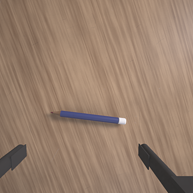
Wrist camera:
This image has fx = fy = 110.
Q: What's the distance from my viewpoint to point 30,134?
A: 164 mm
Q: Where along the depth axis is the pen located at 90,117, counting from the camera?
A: 155 mm
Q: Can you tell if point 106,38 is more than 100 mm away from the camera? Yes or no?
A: yes
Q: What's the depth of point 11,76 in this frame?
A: 158 mm
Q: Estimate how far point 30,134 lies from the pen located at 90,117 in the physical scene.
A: 95 mm
